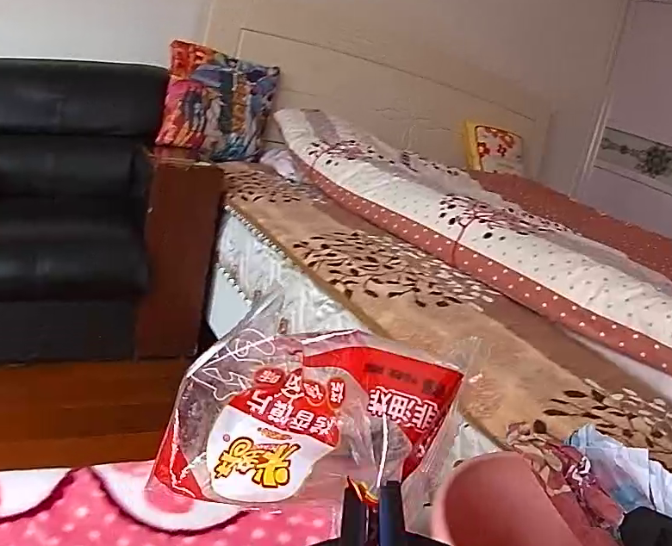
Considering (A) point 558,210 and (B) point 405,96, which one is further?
(B) point 405,96

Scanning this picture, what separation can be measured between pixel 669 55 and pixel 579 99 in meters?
0.659

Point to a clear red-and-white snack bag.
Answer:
[300, 435]

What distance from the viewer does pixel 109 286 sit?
1.252m

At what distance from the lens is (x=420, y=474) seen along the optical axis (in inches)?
4.88

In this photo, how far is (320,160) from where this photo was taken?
148.3 cm

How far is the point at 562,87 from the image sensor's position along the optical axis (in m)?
2.660

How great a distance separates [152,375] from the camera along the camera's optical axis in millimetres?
1345

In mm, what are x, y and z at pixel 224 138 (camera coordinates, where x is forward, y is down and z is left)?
(1710, -456, 370)

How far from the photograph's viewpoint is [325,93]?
78.37 inches

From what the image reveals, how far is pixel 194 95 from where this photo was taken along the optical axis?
5.324ft

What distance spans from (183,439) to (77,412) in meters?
1.187

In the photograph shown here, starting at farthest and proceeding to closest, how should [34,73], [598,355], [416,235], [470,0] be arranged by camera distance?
[470,0]
[34,73]
[416,235]
[598,355]

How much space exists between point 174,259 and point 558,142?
232.7 cm

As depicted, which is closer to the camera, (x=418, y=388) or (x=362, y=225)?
(x=418, y=388)

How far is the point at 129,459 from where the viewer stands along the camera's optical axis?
3.444ft

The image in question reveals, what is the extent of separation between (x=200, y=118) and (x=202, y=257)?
1.778 feet

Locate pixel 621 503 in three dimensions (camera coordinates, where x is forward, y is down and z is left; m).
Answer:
(0.180, 0.091, -0.117)
